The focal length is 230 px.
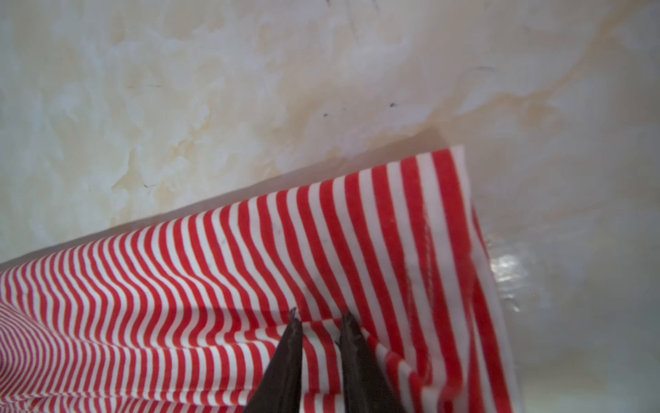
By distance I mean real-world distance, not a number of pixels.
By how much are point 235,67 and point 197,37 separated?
0.076 feet

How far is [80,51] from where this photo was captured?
122 millimetres

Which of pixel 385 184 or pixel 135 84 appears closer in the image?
pixel 385 184

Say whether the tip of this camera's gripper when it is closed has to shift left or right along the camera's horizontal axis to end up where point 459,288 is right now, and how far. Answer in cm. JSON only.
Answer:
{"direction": "right", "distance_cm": 4.7}

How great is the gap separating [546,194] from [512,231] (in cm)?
1.4

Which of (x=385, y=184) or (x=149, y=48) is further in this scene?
(x=149, y=48)

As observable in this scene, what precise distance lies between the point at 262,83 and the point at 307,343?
0.340 feet

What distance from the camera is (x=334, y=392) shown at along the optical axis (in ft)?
0.325

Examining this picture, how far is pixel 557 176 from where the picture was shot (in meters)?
0.071

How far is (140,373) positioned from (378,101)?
0.633ft

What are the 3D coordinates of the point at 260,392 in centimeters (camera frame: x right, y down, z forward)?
(-1.6, 4.8, 6.0)

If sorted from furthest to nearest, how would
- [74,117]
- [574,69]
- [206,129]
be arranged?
1. [74,117]
2. [206,129]
3. [574,69]

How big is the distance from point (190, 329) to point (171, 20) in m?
0.140

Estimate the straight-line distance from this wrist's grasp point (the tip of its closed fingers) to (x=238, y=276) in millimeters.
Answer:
43

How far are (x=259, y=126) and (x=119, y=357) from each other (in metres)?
0.164

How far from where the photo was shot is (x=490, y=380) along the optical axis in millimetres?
79

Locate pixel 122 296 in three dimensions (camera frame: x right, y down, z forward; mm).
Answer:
(-116, 54, 134)

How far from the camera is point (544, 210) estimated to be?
73 millimetres

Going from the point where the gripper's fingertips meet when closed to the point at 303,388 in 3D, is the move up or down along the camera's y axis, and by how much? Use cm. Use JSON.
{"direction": "down", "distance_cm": 2.9}

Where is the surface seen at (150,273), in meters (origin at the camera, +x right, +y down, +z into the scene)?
(-0.090, 0.037, 0.121)

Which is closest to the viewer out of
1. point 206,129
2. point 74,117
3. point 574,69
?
point 574,69

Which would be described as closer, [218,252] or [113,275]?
[218,252]

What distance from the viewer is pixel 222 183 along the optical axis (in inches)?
4.20

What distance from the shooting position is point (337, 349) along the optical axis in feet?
0.316

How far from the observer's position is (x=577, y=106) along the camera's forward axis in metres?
0.068

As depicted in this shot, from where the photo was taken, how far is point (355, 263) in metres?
0.088

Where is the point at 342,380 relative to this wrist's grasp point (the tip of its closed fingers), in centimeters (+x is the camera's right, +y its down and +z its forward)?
(1.0, 2.2, 0.3)
